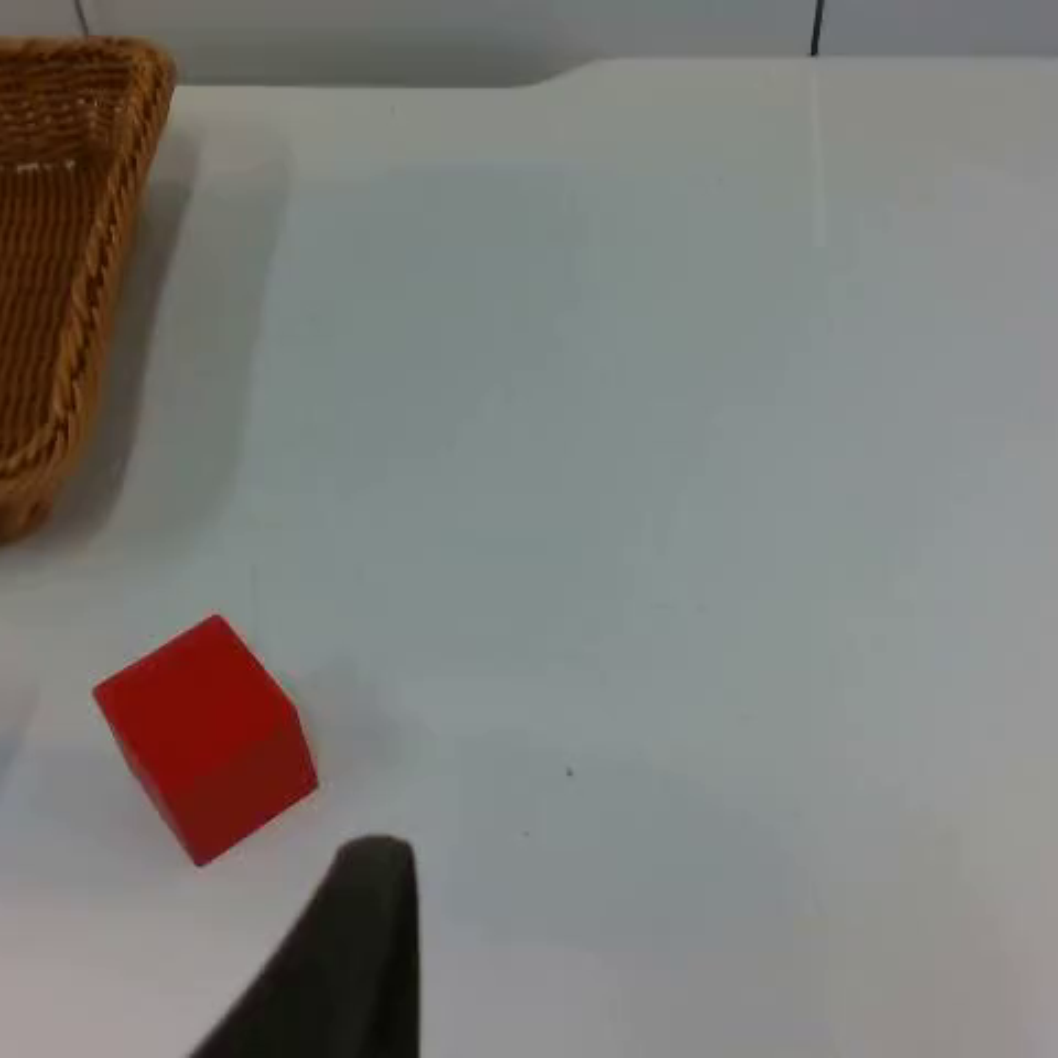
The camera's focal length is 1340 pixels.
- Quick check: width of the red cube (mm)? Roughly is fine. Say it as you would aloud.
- Forty-nine millimetres.
